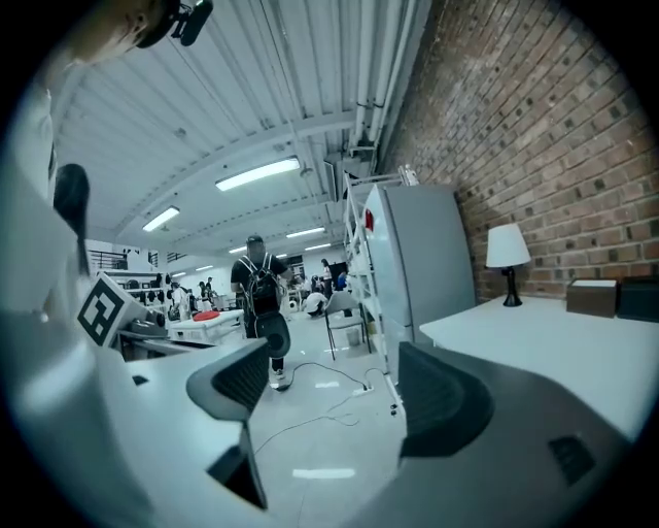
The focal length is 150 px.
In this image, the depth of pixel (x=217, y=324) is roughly 4.6 feet.
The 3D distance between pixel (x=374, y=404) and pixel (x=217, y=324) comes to 5.5 feet.
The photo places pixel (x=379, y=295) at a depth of 4.1 feet.
